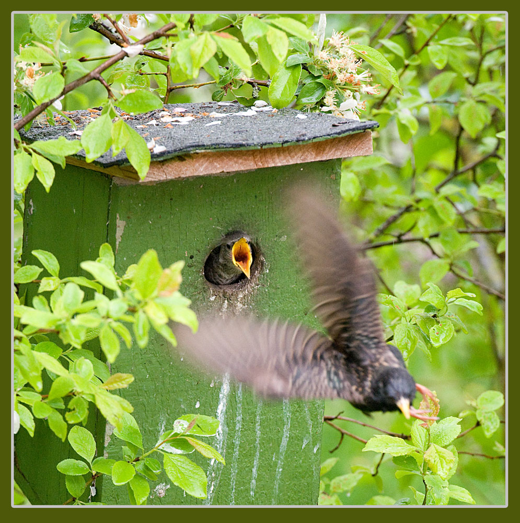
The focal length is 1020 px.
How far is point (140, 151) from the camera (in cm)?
67.6
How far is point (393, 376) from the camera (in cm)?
77.2
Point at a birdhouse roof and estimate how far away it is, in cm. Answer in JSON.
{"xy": [211, 133], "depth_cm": 77.2}
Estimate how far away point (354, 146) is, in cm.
80.9
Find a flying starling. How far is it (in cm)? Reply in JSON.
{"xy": [308, 348], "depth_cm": 77.9}
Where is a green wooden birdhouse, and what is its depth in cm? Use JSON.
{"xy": [187, 227], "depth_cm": 78.9}
